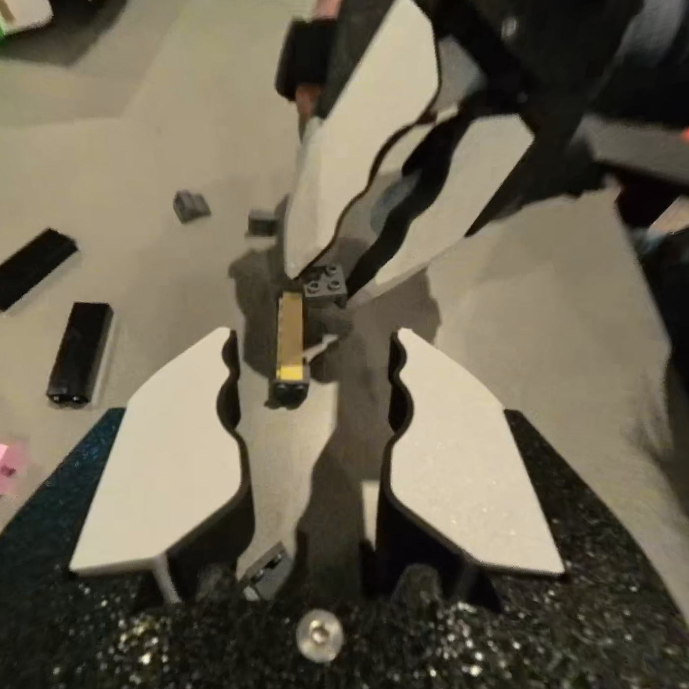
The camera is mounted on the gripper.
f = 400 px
Prompt: What is the Euclidean distance between the surface at (378, 151) and the grey table at (129, 153)? Answer in m. Roughly is fine.
Response: 0.20 meters

Prompt: Report the depth value at the grey table at (129, 153). Answer in m. Roughly is fine.
Response: 0.25 meters

Prompt: Need the closer of the surface at (33, 207) and the surface at (577, 47) to the camera.
Response: The surface at (577, 47)

